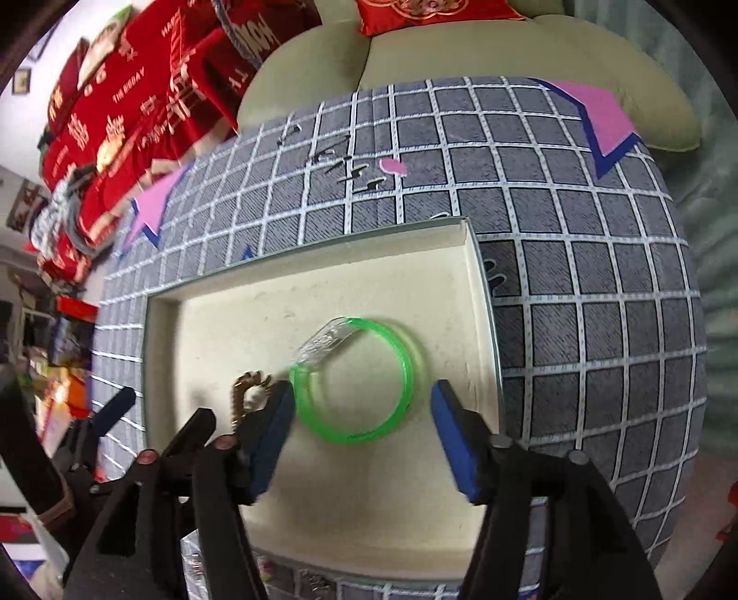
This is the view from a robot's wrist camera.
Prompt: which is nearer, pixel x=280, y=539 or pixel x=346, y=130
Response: That would be pixel x=280, y=539.

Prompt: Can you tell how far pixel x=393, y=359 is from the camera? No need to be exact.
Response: Roughly 17 centimeters.

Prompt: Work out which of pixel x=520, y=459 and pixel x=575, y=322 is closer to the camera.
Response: I'd say pixel x=520, y=459.

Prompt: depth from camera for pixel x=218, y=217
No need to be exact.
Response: About 26 centimeters from the camera.

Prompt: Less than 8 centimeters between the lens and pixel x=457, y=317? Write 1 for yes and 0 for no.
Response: 0

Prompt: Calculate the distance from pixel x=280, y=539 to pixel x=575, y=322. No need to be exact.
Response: Straight line: 26 centimeters.

